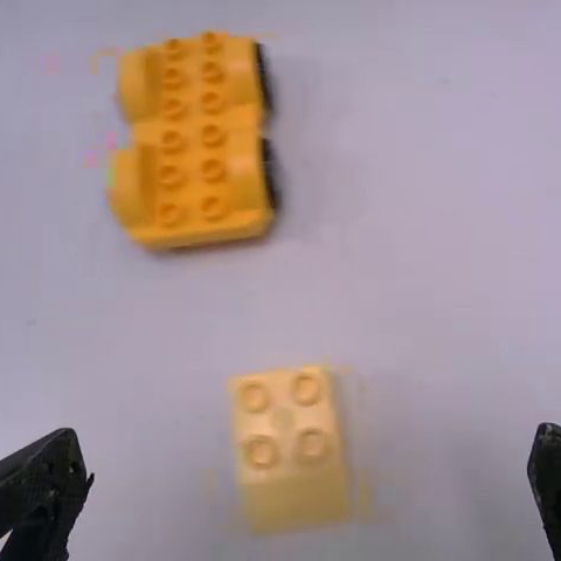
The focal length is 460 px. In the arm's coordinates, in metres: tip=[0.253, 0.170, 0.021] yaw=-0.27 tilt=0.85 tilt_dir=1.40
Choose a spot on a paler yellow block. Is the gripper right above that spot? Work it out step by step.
Paler yellow block: at (291, 468)
Where the gripper would land: (322, 459)
Offset right in the picture ~ -0.009 m
Offset up in the picture ~ -0.002 m
Picture right, in the arm's axes = (cos(yaw), sin(yaw)) = (cos(-0.27), sin(-0.27)) = (0.964, -0.267)
Picture up, in the arm's axes = (-sin(yaw), cos(yaw)) = (0.267, 0.964)
Move = offset right * picture right + offset up * picture up = -0.009 * (0.964, -0.267) + (-0.002) * (0.267, 0.964) = (-0.009, 0.000) m
New position = tip + move = (0.253, 0.170) + (-0.009, 0.000) = (0.244, 0.170) m
Distance to move = sqrt((-0.009)**2 + 0.000**2) = 0.009 m
Lined up (within 0.02 m)? 0.009 < 0.02, so yes
